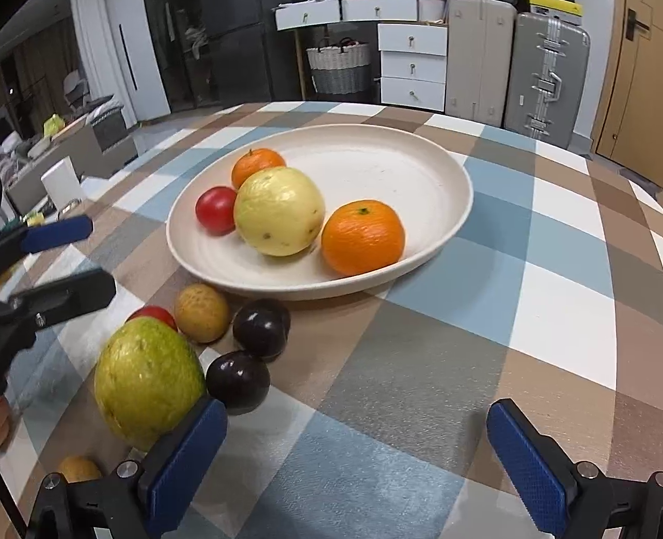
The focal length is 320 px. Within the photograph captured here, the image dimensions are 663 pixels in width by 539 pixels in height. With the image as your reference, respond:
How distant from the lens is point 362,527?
3.30 inches

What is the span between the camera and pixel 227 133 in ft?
1.278

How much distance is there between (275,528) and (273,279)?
0.404 feet

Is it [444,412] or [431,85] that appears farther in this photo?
[431,85]

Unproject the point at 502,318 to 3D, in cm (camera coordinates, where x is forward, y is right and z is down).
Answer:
(14.1, 8.5, 2.3)

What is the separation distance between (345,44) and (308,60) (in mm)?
424

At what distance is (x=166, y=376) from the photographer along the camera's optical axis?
0.095 meters

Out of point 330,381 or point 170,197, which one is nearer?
point 330,381

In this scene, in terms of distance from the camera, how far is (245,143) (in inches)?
13.55

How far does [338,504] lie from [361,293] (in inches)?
3.99

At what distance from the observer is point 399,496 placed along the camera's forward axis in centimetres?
9.1

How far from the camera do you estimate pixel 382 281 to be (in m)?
0.141

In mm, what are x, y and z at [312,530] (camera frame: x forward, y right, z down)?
(85, -9, 92)

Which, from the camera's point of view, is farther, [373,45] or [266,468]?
[373,45]

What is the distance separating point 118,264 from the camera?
21.3cm

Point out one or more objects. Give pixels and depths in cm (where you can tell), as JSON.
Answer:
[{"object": "tan round fruit", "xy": [201, 313], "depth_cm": 13.5}, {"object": "small brownish fruit", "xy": [79, 470]}]

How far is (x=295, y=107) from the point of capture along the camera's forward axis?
43.4 cm

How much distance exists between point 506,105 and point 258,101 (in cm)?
169.4
